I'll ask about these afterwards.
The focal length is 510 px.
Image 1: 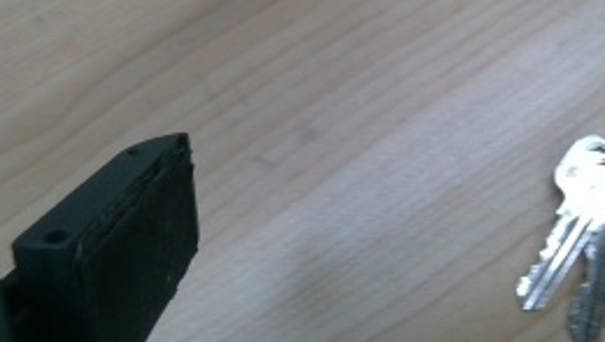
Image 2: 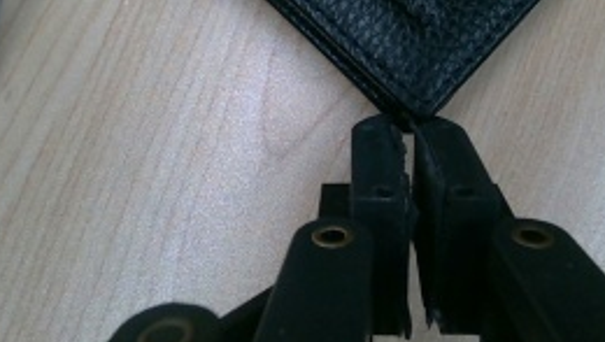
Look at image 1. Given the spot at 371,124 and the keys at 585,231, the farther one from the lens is the spot at 371,124.
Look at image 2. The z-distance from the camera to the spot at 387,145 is 9.0 centimeters.
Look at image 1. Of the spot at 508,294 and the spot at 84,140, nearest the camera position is the spot at 508,294.
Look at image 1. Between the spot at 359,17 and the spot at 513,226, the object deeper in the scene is the spot at 359,17.
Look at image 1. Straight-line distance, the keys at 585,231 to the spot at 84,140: 15.7 centimeters.
